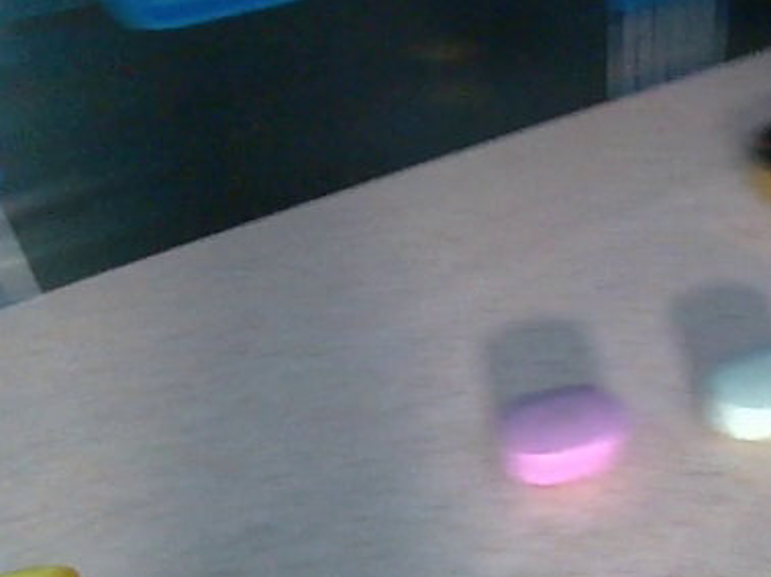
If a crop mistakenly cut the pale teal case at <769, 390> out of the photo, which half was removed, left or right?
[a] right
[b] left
[a]
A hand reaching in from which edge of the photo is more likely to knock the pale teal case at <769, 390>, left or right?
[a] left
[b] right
[b]
